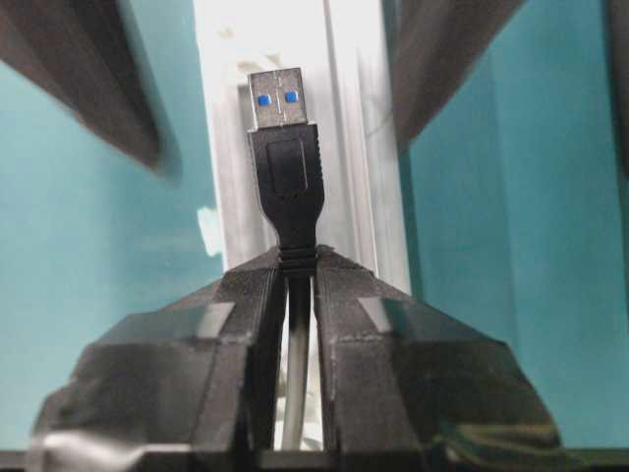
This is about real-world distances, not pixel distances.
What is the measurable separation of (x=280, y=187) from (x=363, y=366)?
78 mm

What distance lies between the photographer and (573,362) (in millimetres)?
238

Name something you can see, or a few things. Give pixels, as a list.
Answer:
- USB cable (287, 181)

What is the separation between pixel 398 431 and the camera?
0.208 feet

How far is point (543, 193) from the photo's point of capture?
236 millimetres

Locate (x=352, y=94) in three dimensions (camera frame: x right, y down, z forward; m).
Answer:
(0.013, -0.048, 0.203)

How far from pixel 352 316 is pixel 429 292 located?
0.14 metres

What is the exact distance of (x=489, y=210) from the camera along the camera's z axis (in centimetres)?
23.5

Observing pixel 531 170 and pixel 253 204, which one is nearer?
pixel 253 204

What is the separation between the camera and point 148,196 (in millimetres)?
225

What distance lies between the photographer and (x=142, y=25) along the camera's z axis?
223mm

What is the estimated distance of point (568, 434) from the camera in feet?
0.78

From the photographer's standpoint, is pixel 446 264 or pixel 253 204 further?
pixel 446 264

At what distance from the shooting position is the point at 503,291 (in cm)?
23.6

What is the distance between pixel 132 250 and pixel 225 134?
0.06 metres

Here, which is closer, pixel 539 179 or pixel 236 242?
pixel 236 242

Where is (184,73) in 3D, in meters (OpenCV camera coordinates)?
(-0.044, -0.060, 0.224)

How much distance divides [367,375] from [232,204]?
13.5cm
